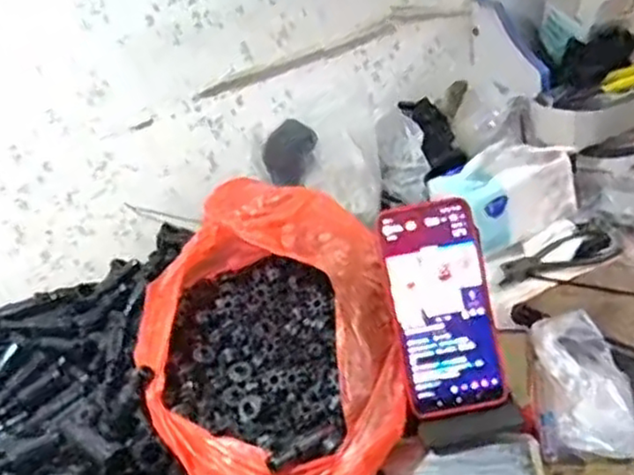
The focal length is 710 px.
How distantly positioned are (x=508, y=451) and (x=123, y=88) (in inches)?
21.04

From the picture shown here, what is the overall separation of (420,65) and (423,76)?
1.5cm

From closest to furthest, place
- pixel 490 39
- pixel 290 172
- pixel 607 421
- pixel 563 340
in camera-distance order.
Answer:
pixel 607 421 → pixel 563 340 → pixel 290 172 → pixel 490 39

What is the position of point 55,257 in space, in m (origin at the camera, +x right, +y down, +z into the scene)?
(-0.290, 0.022, 0.802)

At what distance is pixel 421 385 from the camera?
55.2 centimetres

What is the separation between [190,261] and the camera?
2.049ft

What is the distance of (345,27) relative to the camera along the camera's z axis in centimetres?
86.4

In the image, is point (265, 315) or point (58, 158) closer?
point (265, 315)

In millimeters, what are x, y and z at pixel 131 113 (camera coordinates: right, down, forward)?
(-202, -136, 783)

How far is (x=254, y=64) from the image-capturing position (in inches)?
32.49

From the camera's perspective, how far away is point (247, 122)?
85.1 cm

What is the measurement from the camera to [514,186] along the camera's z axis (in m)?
0.796

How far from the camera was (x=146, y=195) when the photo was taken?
82.6 centimetres

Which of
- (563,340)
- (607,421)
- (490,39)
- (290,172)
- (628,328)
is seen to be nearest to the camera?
(607,421)

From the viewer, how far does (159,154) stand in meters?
0.816

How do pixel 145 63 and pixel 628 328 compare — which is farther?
pixel 145 63

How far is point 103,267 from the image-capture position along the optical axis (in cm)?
83.0

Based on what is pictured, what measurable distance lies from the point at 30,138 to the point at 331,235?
35.5cm

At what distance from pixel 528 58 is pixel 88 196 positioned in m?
0.569

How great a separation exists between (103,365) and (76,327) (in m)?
0.071

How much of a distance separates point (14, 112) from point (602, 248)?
656 millimetres

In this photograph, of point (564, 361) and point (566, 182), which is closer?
point (564, 361)

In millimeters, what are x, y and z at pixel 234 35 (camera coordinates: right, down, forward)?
(-94, -229, 805)
